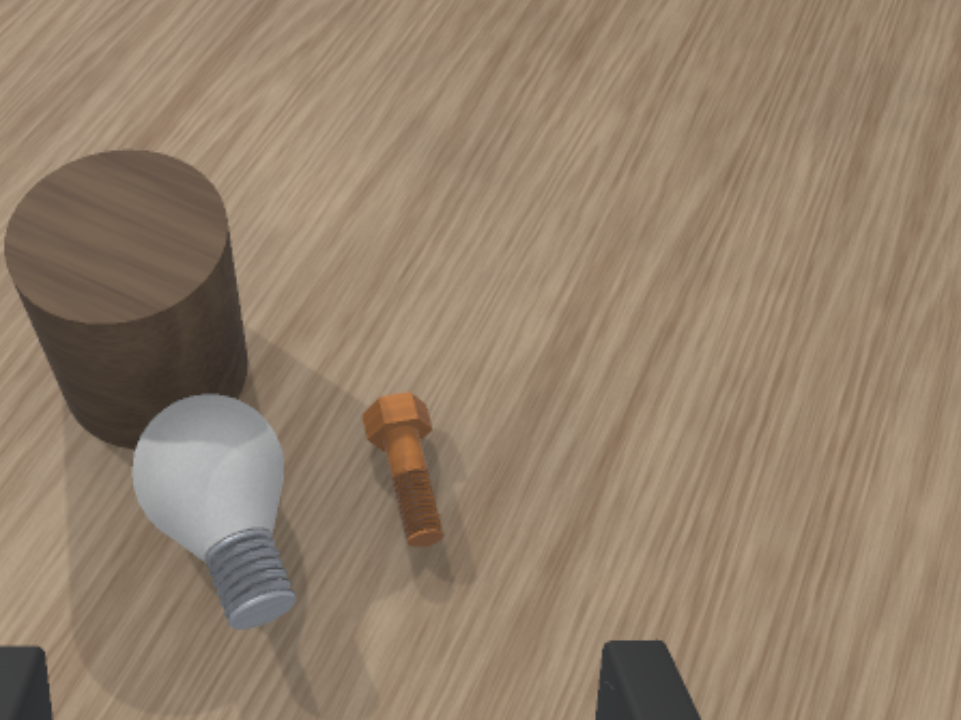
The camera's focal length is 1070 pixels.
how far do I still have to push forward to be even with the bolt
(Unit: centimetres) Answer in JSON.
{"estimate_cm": 6.0}
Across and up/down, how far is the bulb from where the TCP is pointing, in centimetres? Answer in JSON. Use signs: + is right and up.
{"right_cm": -1.9, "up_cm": 1.2}
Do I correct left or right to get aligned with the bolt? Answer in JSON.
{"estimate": "right"}
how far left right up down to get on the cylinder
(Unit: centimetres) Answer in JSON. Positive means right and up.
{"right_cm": -3.6, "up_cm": 5.0}
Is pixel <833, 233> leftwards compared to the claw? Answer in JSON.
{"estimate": false}
